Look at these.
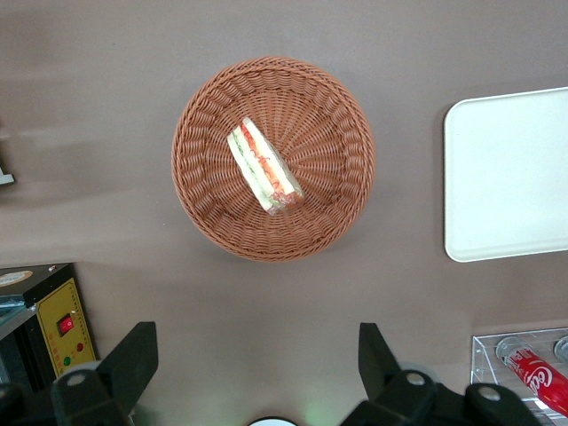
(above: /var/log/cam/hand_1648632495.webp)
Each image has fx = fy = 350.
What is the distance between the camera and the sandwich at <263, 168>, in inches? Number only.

17.8

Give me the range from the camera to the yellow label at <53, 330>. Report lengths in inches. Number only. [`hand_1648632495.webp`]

20.6

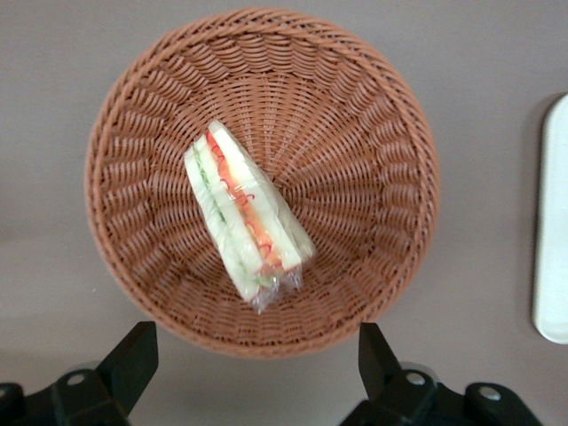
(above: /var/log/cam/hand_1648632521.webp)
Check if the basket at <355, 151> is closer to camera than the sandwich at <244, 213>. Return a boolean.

False

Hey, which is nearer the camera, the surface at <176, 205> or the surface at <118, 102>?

surface at <118, 102>

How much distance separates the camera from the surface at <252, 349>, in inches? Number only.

12.6

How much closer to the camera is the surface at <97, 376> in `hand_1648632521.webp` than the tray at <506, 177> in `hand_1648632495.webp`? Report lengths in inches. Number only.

17.6

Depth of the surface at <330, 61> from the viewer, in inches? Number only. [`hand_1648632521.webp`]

10.6

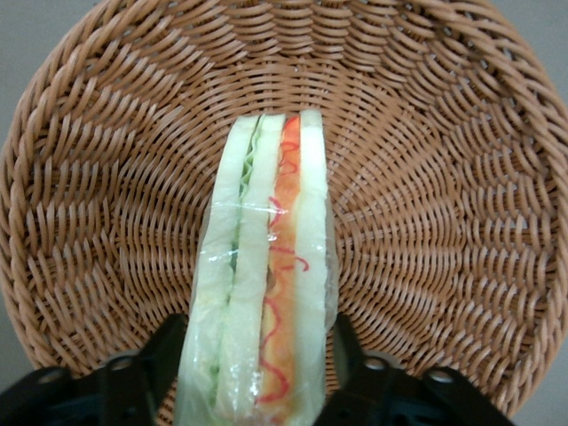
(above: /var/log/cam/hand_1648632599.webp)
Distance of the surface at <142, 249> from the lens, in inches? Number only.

8.4

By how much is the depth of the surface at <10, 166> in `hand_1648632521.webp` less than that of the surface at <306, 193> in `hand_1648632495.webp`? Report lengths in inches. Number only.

8.6

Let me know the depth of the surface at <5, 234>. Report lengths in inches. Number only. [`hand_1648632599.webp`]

6.7

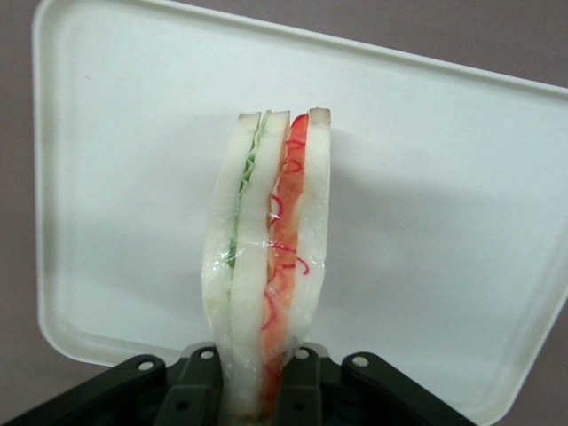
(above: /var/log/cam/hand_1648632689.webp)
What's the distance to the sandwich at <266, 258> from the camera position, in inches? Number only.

5.1

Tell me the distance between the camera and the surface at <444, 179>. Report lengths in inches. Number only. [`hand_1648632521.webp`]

13.2

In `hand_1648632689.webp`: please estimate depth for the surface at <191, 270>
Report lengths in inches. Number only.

10.2

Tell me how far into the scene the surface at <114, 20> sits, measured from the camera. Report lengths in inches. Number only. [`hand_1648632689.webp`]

8.3

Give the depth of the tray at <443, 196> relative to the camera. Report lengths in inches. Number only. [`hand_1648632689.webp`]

9.3

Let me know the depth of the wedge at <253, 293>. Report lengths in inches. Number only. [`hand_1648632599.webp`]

4.9

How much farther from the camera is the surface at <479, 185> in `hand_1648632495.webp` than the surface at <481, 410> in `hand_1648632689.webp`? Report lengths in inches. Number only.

10.6

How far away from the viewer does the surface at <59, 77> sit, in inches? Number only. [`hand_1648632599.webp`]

6.0

